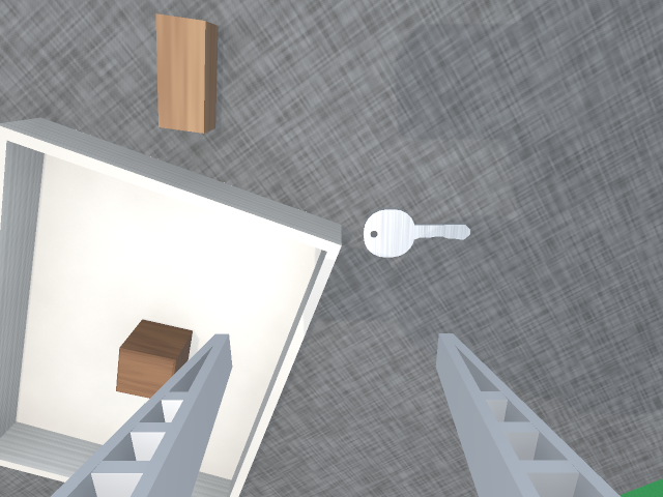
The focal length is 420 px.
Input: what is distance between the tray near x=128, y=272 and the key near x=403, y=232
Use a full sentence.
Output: Going straight from the tray near x=128, y=272 to the key near x=403, y=232 covers 15.6 centimeters.
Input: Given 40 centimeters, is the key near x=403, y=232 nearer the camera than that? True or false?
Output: true
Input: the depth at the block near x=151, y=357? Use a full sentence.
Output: The distance between the lens and the block near x=151, y=357 is 22.6 centimeters.
